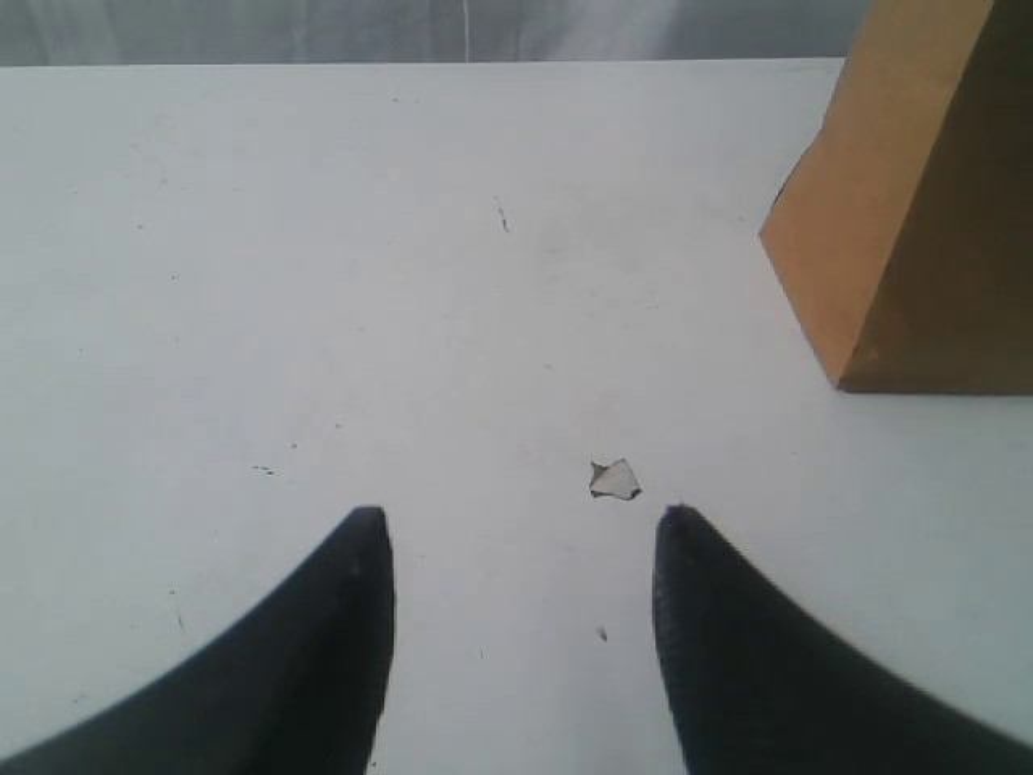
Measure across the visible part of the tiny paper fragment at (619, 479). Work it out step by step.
True size ≈ 1.9 cm
Edges: (591, 479), (636, 479)
Size in the image = 636 - 591 = 45 px
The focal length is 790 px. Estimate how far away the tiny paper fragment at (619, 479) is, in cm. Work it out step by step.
Depth = focal length · true size / size in the image = 790 · 1.9 / 45 = 33.4 cm
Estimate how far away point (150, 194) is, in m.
0.516
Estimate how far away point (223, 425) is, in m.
0.357
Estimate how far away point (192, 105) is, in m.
0.619
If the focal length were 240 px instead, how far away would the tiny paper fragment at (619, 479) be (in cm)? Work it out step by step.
Depth = focal length · true size / size in the image = 240 · 1.9 / 45 = 10.1 cm
